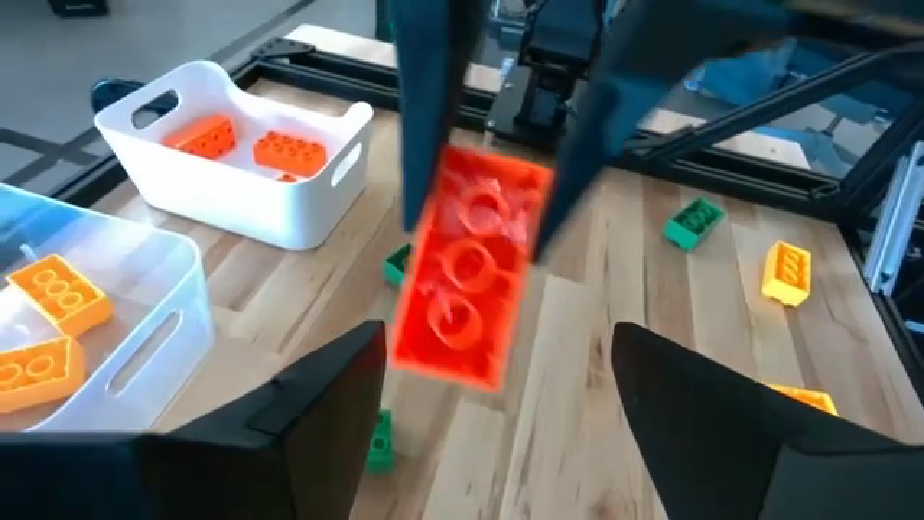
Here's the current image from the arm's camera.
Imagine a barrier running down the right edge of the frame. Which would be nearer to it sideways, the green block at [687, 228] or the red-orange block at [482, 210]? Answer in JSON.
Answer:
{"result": "the green block"}
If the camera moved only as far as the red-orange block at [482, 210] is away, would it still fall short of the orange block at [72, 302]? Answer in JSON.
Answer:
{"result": "yes"}
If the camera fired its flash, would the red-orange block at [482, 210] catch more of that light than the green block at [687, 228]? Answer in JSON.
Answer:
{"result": "yes"}
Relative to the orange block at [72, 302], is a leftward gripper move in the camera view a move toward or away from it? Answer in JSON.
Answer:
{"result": "toward"}
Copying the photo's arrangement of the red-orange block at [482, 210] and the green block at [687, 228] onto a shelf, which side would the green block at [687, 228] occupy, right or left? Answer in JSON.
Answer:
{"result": "right"}
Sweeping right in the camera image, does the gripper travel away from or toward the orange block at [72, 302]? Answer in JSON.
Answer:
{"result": "away from"}
